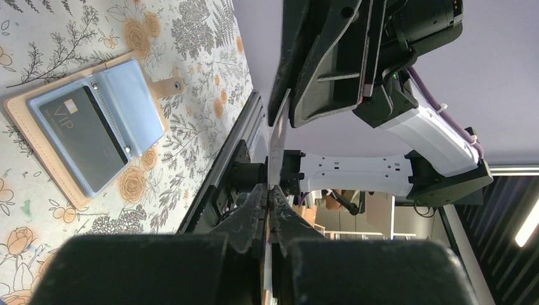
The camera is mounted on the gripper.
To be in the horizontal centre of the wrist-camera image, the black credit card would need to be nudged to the right.
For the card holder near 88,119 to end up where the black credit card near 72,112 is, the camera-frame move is 0.5 cm left, 0.4 cm up and 1.5 cm back.
